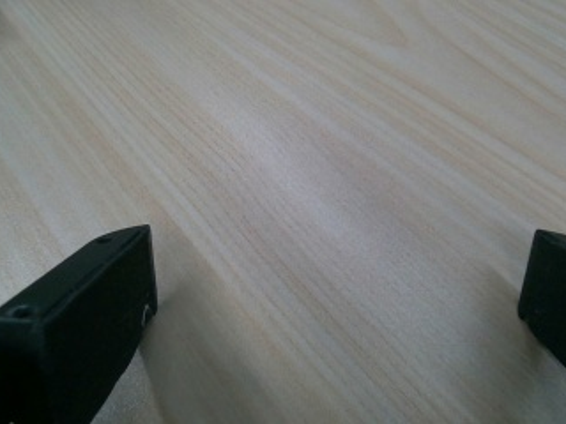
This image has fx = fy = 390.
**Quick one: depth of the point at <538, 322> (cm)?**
8.3 cm.

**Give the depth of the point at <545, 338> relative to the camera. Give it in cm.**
7.8 cm.

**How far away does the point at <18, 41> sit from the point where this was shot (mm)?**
150 mm.

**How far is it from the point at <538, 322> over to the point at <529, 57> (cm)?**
10.1 cm.

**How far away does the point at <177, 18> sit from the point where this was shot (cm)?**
15.2 cm.

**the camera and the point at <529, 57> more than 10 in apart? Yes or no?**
No.

